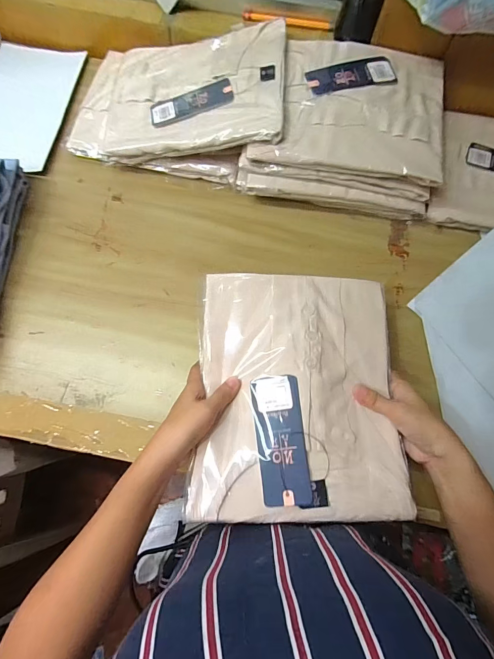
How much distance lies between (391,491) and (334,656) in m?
0.17

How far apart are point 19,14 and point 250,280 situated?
611 millimetres

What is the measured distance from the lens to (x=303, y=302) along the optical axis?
378 millimetres

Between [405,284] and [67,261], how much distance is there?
0.47 metres

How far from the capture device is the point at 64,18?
54.4 cm

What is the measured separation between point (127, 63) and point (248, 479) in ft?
2.03

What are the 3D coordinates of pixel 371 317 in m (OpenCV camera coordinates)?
(0.141, -0.014, 0.388)

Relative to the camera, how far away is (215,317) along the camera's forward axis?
0.38m

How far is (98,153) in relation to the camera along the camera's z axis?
1.634ft

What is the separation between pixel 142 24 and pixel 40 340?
0.51 m

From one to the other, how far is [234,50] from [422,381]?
536 millimetres

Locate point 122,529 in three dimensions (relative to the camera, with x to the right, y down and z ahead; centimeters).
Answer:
(-10.7, 17.3, 29.5)

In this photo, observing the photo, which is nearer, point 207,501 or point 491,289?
point 207,501

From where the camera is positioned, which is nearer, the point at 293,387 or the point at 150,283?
the point at 293,387

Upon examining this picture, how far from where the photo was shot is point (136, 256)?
479mm

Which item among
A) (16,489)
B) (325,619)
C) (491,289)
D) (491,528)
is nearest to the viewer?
(325,619)

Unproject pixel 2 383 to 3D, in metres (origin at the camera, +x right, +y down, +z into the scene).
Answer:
(-0.304, 0.067, 0.423)

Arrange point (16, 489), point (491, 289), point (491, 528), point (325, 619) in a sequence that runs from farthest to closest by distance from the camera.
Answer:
point (16, 489)
point (491, 289)
point (491, 528)
point (325, 619)

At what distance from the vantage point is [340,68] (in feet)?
1.55

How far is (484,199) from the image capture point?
0.49 meters

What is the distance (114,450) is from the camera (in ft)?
1.33

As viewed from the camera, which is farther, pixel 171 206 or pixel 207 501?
pixel 171 206

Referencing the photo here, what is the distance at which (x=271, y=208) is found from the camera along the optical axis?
20.19 inches
